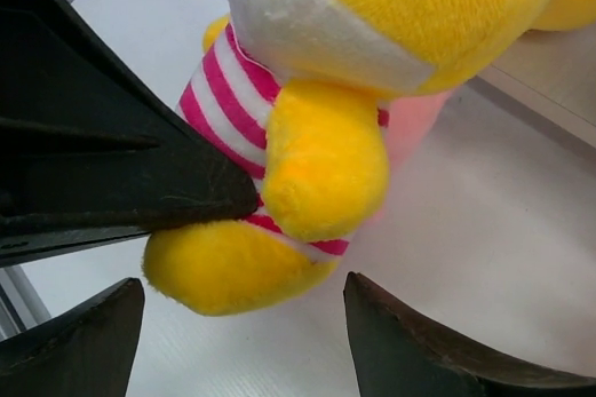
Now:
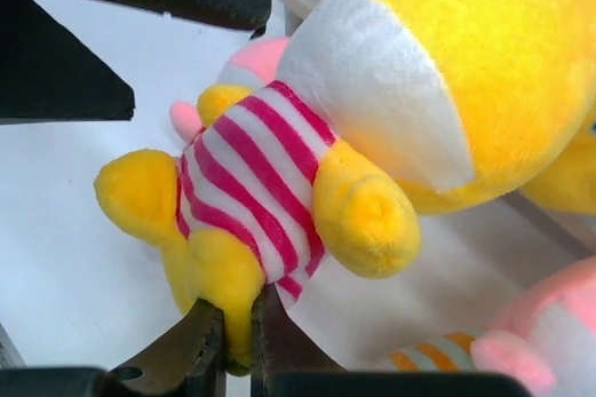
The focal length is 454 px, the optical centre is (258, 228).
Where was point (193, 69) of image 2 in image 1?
hidden
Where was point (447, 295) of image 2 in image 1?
[577, 320]
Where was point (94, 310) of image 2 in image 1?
[174, 347]
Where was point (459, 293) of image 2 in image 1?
[593, 317]
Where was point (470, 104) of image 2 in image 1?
moved
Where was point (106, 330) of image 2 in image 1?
[188, 368]
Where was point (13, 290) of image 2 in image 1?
hidden
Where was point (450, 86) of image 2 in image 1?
moved
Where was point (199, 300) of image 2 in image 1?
on the gripper
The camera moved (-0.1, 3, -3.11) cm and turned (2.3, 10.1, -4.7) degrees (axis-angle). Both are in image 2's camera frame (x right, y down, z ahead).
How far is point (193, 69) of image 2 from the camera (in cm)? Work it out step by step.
Same point in image 1: hidden, so can't triangulate
Depth ≈ 40.8 cm
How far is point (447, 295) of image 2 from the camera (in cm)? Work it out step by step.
Same point in image 1: (577, 320)
Lens distortion: small
Without the rotation = (577, 320) rotated by (-2.3, -10.1, 4.7) degrees = (464, 350)
Disparity in y = 350 - 295 = 55 px
Pixels from centre = 350 - 228 = 122 px
Depth = (focal length × move down - pixels from centre × move ahead) / disparity = (454 × 3 - 122 × (-3.11)) / 55 = (1362 - (-379.42)) / 55 = 1741.42 / 55 = 31.7 cm
